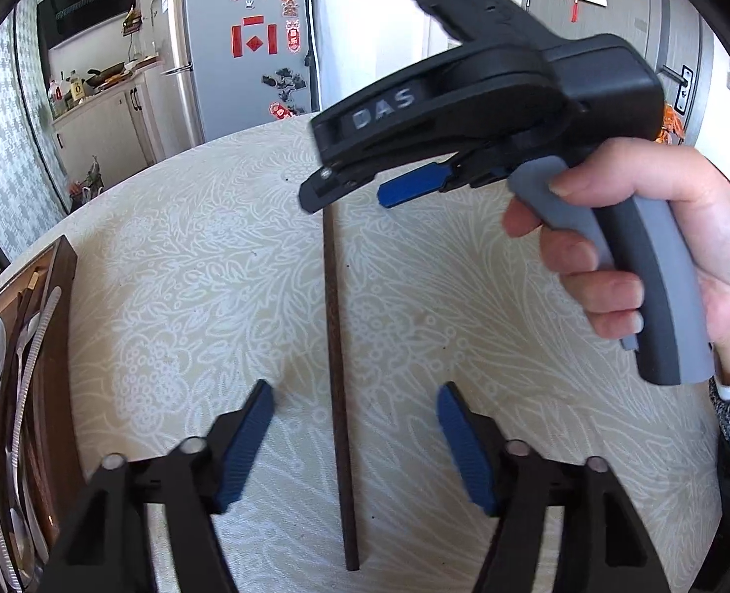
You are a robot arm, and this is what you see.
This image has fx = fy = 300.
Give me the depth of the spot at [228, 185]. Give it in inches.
It's roughly 9.5 inches from the lens.

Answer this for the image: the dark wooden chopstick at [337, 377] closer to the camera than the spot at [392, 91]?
No

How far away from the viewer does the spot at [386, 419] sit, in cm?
Its depth is about 11.6 centimetres.

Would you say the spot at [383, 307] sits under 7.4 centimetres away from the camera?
No

